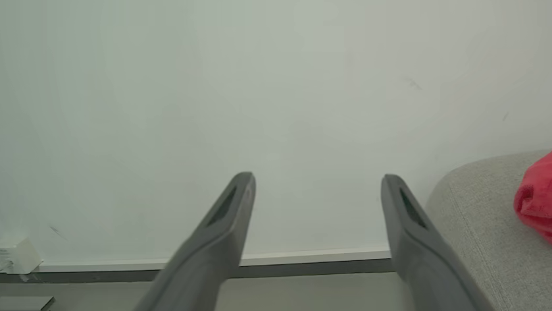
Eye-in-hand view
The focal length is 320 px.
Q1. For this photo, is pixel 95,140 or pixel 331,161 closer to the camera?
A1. pixel 331,161

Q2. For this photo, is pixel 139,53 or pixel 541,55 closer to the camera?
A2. pixel 541,55

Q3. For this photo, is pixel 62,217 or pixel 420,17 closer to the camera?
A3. pixel 420,17

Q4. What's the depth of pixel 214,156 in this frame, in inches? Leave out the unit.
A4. 27.0

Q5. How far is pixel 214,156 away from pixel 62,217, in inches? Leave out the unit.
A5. 18.2

